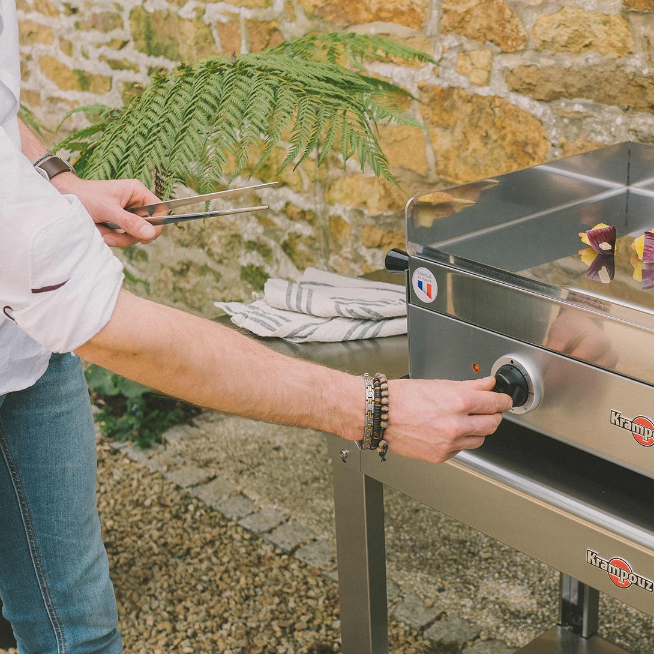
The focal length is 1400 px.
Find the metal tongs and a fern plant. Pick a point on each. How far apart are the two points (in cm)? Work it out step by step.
Metal tongs: pixel (188, 202), depth ≈ 171.3 cm
Fern plant: pixel (248, 113), depth ≈ 195.8 cm
Offset in the image plane ≈ 14.8 cm
Depth offset = 195.8 - 171.3 = 24.5 cm
Total distance = √(offset in the image plane² + depth offset²) = √(14.8² + 24.5²) = 28.6 cm
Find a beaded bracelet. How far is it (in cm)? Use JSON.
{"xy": [368, 411], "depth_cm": 148.8}
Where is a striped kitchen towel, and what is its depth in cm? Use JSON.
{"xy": [323, 309], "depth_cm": 195.8}
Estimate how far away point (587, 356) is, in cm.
142.5
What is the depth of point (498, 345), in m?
1.502
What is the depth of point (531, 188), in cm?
172.3
